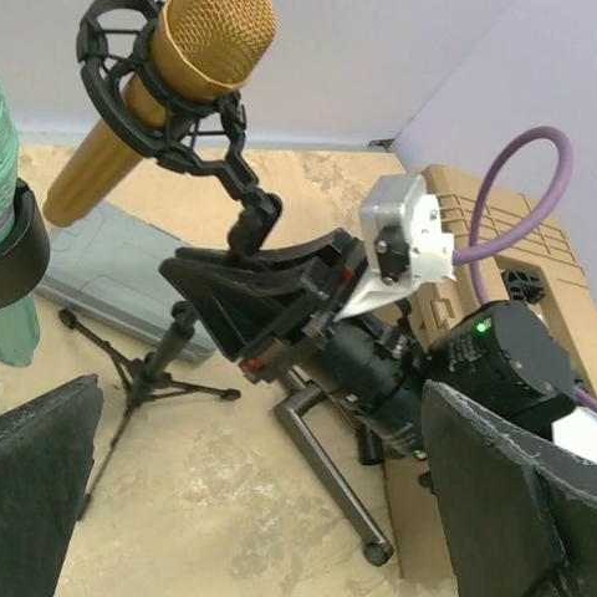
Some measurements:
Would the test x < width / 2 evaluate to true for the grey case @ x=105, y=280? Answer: yes
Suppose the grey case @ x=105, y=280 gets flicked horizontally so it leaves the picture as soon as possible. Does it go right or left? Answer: left
